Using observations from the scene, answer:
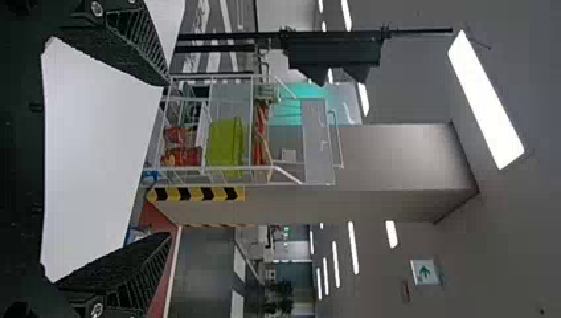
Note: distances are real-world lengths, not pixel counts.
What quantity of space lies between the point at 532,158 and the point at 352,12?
5.370 metres

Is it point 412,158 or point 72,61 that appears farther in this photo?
point 412,158

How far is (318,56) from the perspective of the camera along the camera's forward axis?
2.162 m

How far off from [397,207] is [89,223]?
259.3cm

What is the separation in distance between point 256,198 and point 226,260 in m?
4.048

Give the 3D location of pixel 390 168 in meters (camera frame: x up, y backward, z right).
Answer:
(-0.095, -2.430, 0.899)

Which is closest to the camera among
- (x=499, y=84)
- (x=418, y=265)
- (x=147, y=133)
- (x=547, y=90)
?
(x=147, y=133)

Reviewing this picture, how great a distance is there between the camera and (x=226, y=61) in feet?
19.395

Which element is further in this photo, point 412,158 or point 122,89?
point 412,158

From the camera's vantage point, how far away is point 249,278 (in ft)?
30.477

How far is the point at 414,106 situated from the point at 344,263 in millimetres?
5168

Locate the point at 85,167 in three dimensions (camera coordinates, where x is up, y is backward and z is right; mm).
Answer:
(-15, -446, -313)

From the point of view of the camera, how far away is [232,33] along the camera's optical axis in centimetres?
214.0

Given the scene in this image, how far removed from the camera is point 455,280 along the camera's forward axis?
106.46 inches

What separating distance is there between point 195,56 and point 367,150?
2.554 m

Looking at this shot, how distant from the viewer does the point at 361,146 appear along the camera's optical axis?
2543mm

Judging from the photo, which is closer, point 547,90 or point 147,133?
point 147,133

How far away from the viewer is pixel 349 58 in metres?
2.177

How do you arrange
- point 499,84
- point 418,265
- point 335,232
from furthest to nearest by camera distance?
1. point 335,232
2. point 418,265
3. point 499,84

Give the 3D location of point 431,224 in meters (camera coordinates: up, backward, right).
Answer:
(-0.728, -3.112, 1.603)

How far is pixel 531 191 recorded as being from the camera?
1.867 m

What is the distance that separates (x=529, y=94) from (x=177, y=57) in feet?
10.154

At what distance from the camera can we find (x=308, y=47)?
2.120 metres
